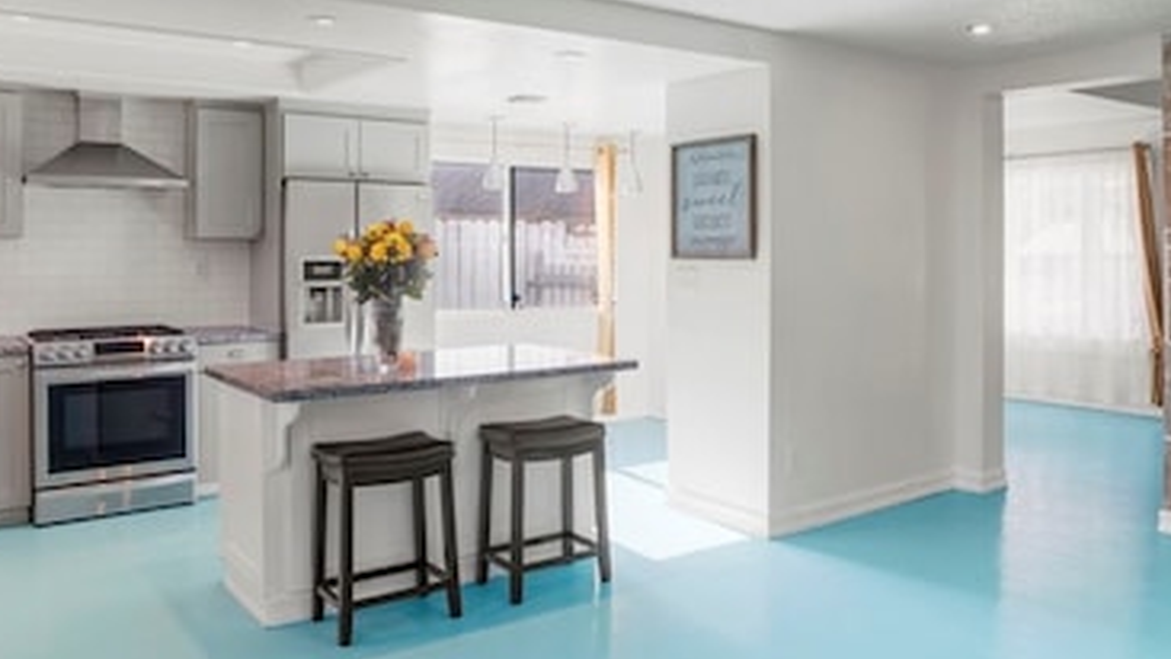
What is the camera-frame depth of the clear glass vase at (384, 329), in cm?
453.5
